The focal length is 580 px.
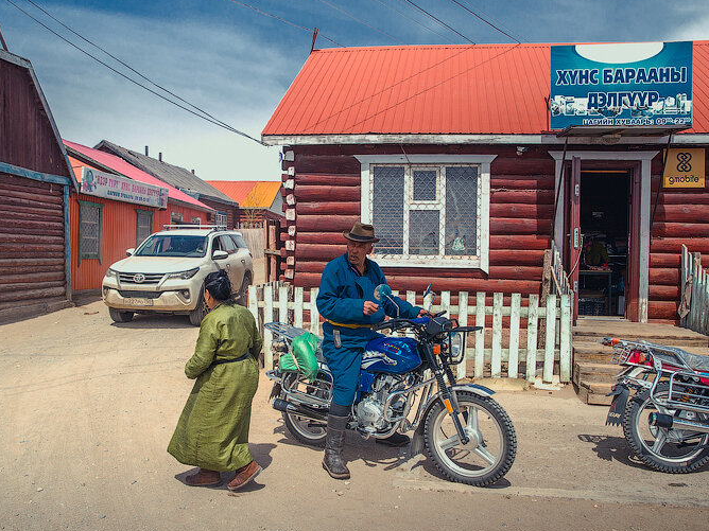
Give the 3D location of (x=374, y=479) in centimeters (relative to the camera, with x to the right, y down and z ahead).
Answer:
(15, 168, 451)

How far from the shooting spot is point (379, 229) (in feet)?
31.7

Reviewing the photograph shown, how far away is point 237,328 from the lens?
13.8 ft

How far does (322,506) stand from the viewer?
399 cm

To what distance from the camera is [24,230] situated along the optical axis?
39.9ft

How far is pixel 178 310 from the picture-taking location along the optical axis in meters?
10.6

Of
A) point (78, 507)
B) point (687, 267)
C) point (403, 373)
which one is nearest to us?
point (78, 507)

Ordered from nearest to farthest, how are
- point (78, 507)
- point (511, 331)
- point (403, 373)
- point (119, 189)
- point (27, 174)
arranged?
point (78, 507) < point (403, 373) < point (511, 331) < point (27, 174) < point (119, 189)

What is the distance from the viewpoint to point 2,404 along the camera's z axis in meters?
5.92

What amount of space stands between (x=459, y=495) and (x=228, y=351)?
6.50 ft

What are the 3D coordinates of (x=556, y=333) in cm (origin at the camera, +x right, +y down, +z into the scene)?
(258, 87, 756)

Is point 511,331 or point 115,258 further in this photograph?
point 115,258

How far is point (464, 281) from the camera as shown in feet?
31.2

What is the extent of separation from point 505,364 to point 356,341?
12.1 feet

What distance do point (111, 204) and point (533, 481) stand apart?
1627 cm

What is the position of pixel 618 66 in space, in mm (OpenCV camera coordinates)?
(3790, -2874, 8633)

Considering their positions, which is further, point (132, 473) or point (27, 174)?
point (27, 174)

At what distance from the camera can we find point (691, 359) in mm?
4967

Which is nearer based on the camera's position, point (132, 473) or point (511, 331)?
point (132, 473)

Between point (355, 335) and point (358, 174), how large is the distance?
5472 mm

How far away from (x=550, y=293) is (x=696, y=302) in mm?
2080

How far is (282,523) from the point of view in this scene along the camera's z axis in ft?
12.1

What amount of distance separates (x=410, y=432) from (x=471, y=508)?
1.73 meters
